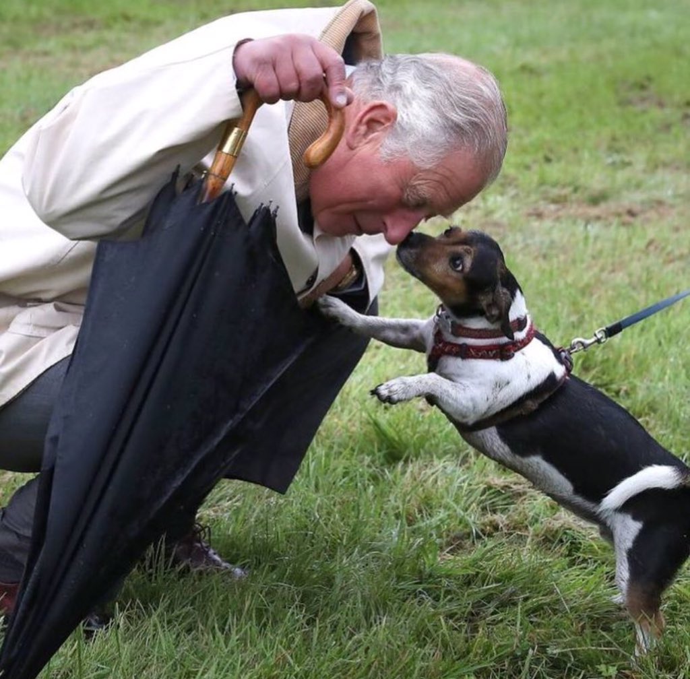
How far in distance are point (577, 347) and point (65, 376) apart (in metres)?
1.35

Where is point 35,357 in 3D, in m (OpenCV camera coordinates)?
(-0.66, 0.04, 2.41)

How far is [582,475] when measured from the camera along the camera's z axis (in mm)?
2770

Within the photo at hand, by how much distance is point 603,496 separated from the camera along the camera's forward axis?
2.78 m

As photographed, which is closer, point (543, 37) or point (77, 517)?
point (77, 517)

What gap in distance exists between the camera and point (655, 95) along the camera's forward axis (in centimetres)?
951

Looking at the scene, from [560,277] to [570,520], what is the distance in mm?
2015

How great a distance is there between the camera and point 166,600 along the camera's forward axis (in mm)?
2580

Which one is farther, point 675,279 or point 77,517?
point 675,279

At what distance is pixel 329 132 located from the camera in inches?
81.2

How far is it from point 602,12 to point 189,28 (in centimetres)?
583

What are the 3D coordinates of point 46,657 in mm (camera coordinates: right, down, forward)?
(-529, 563, 2000)

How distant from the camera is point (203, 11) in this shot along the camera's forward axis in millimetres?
13078

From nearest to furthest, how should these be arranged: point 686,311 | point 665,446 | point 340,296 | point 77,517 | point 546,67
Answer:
point 77,517 → point 340,296 → point 665,446 → point 686,311 → point 546,67

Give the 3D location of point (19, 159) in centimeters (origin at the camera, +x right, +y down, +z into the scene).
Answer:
(-74, -41, 255)

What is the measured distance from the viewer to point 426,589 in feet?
9.37

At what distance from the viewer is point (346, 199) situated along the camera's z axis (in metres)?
2.38

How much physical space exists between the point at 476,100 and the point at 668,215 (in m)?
4.48

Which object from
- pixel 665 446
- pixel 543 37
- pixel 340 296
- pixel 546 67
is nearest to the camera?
pixel 340 296

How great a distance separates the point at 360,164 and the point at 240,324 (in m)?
0.45

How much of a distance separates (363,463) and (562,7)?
13.4 meters

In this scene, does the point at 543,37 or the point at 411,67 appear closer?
the point at 411,67

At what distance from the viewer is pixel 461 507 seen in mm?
3264
